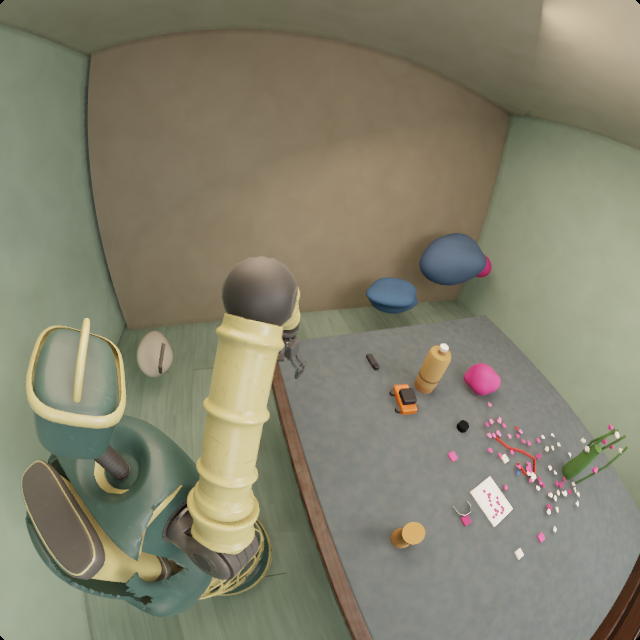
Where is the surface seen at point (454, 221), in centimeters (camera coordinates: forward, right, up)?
(275.2, 156.8, 114.8)

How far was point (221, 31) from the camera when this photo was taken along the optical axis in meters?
1.07

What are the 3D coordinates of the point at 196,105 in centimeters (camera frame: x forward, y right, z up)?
(142.1, -91.8, 159.4)

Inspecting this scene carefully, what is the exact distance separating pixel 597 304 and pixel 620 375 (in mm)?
719

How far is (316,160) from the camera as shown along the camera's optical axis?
1.99m

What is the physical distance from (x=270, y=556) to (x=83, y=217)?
2.68m

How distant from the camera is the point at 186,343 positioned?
7.687 feet

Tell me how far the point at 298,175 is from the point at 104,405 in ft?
7.27

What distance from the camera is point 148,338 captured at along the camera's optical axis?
66.97 inches

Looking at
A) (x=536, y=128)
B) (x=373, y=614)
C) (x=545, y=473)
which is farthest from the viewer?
(x=536, y=128)

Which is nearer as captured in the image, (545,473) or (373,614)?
(373,614)

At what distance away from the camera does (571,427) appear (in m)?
1.05

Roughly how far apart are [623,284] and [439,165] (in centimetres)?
217.4

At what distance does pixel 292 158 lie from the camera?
1.92 meters

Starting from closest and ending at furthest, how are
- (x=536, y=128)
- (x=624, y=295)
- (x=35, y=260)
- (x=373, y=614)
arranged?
(x=373, y=614) → (x=35, y=260) → (x=624, y=295) → (x=536, y=128)

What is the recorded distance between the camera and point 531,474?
2.760 feet

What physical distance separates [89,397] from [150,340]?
5.777ft

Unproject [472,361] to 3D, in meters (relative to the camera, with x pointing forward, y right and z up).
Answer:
(1.477, 0.940, -0.256)

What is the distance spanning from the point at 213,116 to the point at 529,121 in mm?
3228

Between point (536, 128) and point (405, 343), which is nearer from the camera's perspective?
point (405, 343)

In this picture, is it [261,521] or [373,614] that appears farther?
[261,521]

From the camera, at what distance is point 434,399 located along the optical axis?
1.23 meters

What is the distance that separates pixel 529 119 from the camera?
1777 mm
